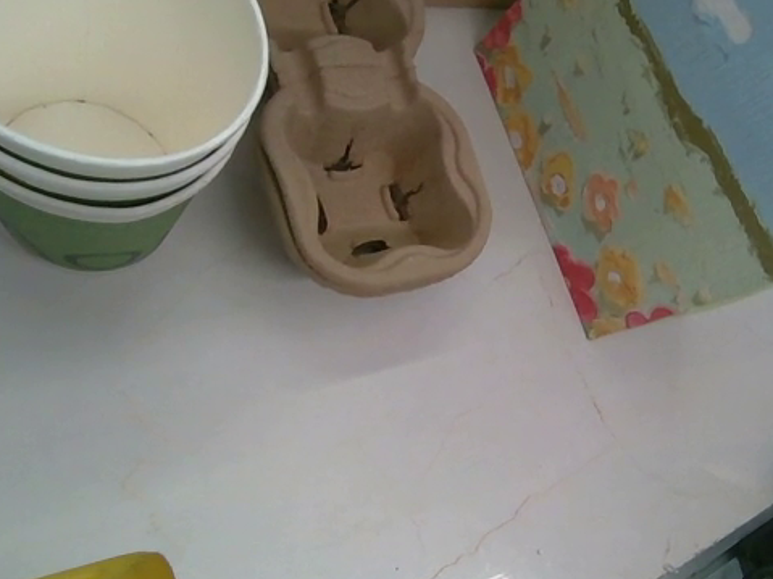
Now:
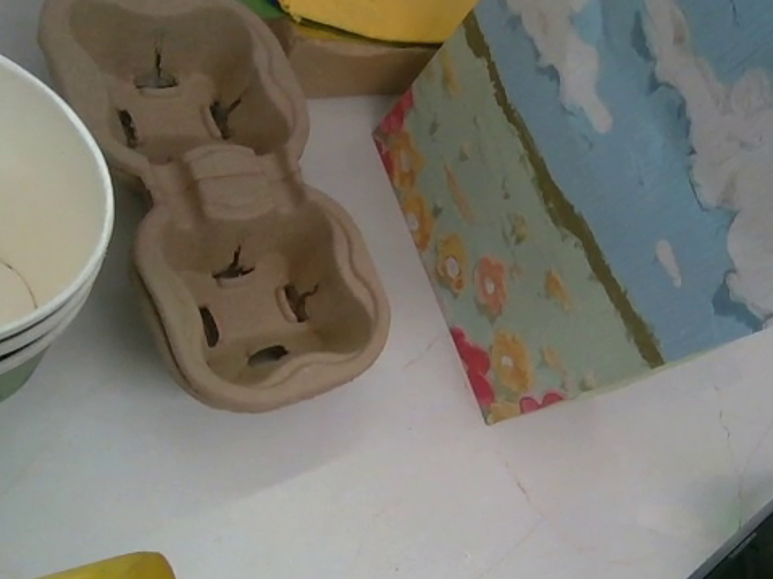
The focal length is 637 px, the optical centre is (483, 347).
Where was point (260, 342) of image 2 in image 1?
[364, 235]
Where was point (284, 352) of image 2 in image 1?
[386, 247]
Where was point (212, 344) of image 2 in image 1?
[321, 231]
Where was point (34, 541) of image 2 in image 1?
[158, 394]
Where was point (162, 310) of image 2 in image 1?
[284, 187]
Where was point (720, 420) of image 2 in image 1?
out of view
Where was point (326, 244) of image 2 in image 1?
[435, 143]
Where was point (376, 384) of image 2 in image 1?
[467, 291]
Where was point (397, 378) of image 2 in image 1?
[487, 288]
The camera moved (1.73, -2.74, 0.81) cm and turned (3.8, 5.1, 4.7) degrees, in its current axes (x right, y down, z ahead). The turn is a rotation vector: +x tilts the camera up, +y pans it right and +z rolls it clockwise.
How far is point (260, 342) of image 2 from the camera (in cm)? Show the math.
Match in image 1: (364, 235)
Lens distortion: small
Corrected for the turn = (364, 235) rotated by (-3.8, -5.1, -4.7) degrees = (298, 289)
Parallax in y = 289 − 342 = -53 px
Pixels from centre = 289 − 347 = -58 px
Depth = (focal length × move down − pixels from centre × move ahead) ÷ parallax = (637 × (-2.74) − (-58) × 0.81) ÷ (-53) = (-1745.38 − (-46.98)) ÷ (-53) = -1698.4 ÷ (-53) = 32.0 cm
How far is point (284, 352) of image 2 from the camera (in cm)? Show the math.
Match in image 1: (386, 247)
Lens distortion: small
Corrected for the turn = (386, 247) rotated by (-3.8, -5.1, -4.7) degrees = (322, 299)
Parallax in y = 299 − 352 = -53 px
Pixels from centre = 299 − 347 = -48 px
Depth = (focal length × move down − pixels from centre × move ahead) ÷ parallax = (637 × (-2.74) − (-48) × 0.81) ÷ (-53) = (-1745.38 − (-38.88)) ÷ (-53) = -1706.5 ÷ (-53) = 32.2 cm
